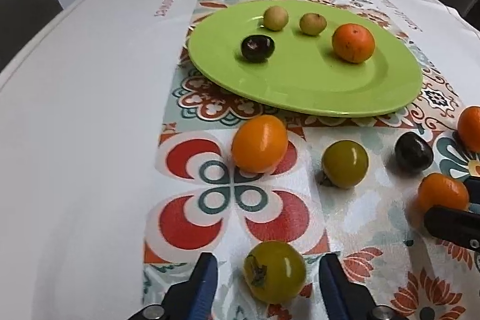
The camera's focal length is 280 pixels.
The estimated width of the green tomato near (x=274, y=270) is 3cm.
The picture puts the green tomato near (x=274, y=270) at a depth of 11cm.
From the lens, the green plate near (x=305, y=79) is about 22cm away.
